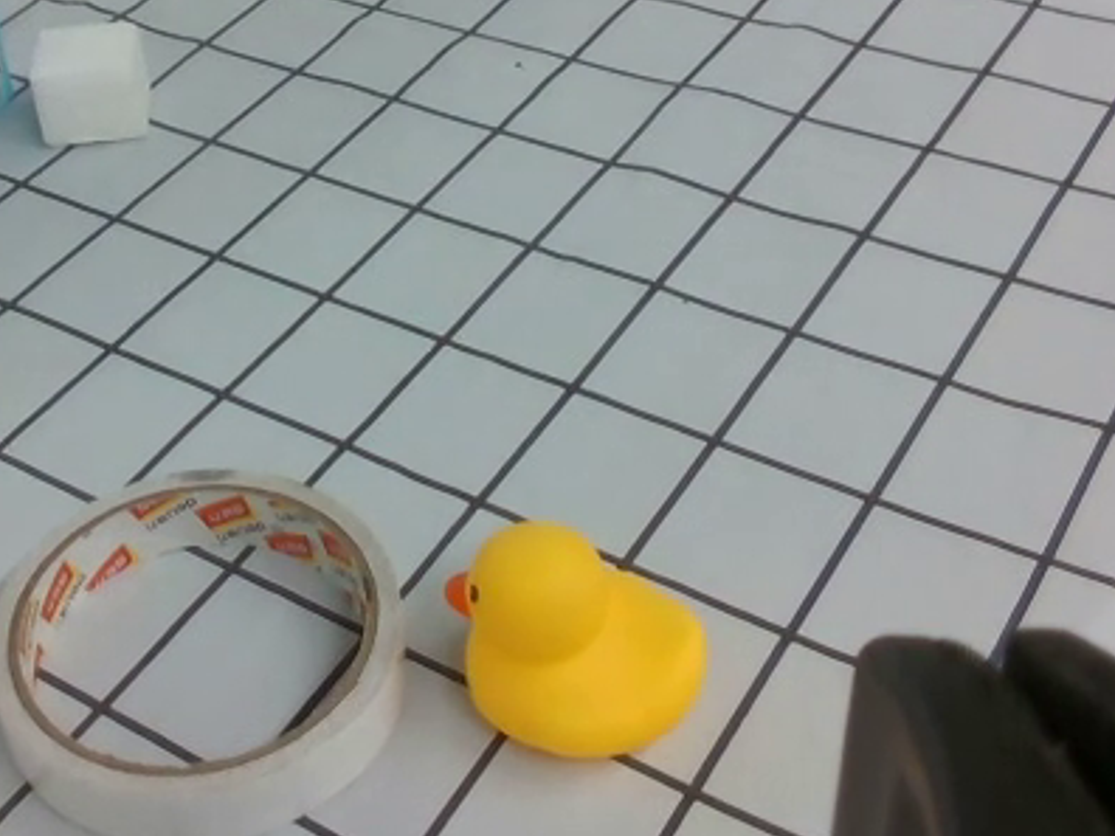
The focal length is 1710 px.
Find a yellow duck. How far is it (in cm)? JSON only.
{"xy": [572, 640], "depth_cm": 35.9}
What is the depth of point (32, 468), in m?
0.45
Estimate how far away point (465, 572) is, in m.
0.39
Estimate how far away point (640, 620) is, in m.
0.37
